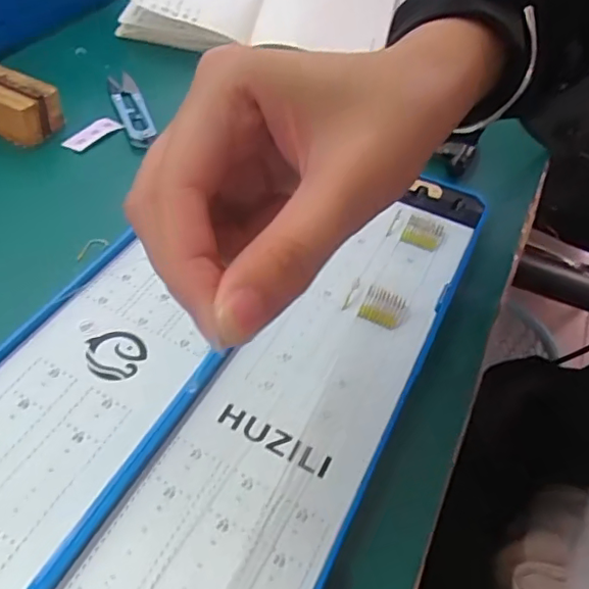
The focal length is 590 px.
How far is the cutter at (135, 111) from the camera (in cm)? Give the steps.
Edges: (111, 76), (142, 150)
Real size across the view ≈ 6.1 cm
Size in the image = √((142 - 111)² + (150 - 76)²) = 80 px
Distance = focal length · real size / size in the image = 590 · 6.1 / 80 = 45.0 cm
